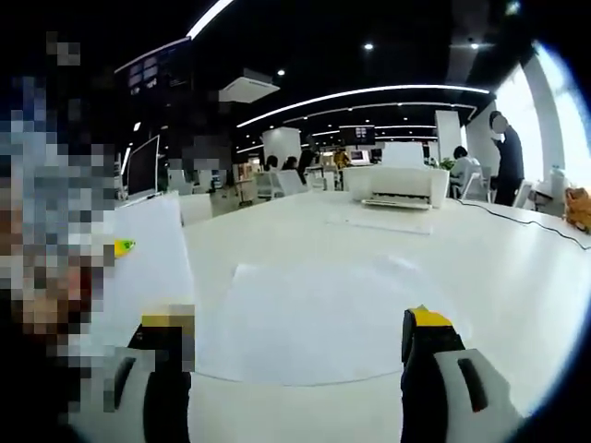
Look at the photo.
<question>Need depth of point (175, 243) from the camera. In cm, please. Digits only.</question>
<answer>27.1</answer>
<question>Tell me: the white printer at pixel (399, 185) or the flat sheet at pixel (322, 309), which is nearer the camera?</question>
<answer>flat sheet</answer>
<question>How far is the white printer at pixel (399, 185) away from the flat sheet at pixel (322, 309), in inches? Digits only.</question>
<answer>25.1</answer>
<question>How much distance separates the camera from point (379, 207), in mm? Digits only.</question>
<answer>654</answer>
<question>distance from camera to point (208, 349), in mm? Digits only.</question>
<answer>151</answer>
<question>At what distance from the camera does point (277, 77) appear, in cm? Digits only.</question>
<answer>275.4</answer>
